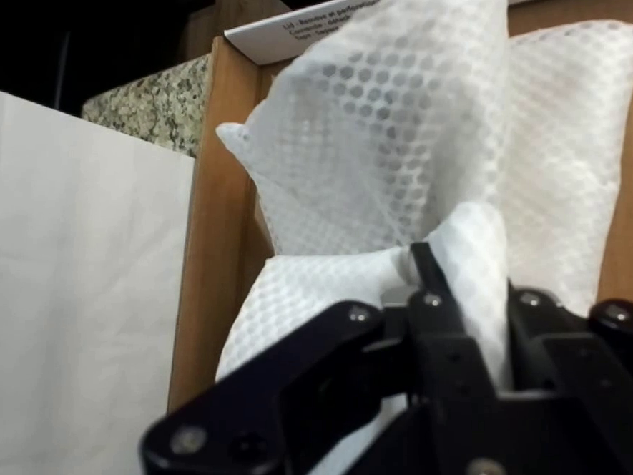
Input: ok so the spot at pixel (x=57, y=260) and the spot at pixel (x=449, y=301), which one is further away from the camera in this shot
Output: spot at pixel (x=57, y=260)
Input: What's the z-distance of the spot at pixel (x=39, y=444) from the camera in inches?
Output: 9.8
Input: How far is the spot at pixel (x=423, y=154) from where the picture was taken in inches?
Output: 6.4
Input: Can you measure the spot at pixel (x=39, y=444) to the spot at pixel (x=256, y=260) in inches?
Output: 5.7
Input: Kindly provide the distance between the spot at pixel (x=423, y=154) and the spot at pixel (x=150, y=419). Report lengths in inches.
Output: 8.7
